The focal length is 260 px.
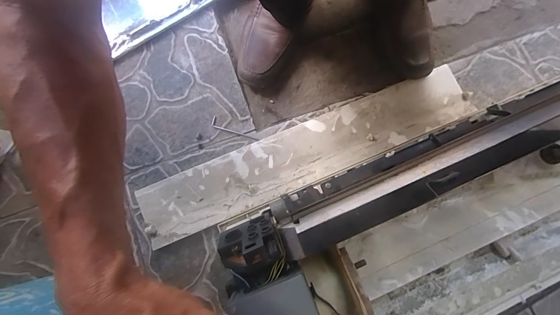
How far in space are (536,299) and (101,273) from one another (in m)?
0.618

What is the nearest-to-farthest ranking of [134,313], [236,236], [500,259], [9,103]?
[134,313], [9,103], [236,236], [500,259]

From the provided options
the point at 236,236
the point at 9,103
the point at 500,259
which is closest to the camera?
the point at 9,103

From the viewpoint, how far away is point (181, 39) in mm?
515

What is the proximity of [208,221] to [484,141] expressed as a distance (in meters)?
0.406

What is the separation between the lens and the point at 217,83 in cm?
50.1

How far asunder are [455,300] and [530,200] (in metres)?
0.197

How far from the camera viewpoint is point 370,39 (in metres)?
0.502

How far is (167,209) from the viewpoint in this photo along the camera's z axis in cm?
45.9

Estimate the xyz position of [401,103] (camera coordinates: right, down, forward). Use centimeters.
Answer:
(22.7, -10.0, 49.4)

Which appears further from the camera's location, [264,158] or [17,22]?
[264,158]

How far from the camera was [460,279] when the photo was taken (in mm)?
434

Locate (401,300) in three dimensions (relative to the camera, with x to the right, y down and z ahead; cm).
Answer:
(19.9, 23.4, 43.2)

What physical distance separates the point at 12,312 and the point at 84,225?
20.2cm

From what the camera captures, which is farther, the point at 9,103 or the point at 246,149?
the point at 246,149

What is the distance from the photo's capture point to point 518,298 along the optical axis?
1.435ft

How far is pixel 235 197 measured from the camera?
0.463 metres

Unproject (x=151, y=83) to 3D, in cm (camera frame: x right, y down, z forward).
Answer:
(-24.5, -14.0, 50.2)

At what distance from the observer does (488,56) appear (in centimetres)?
51.7

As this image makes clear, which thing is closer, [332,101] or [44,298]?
[44,298]

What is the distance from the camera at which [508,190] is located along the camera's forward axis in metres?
0.436

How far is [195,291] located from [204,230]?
0.101 m

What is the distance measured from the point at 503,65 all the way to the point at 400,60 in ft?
0.712
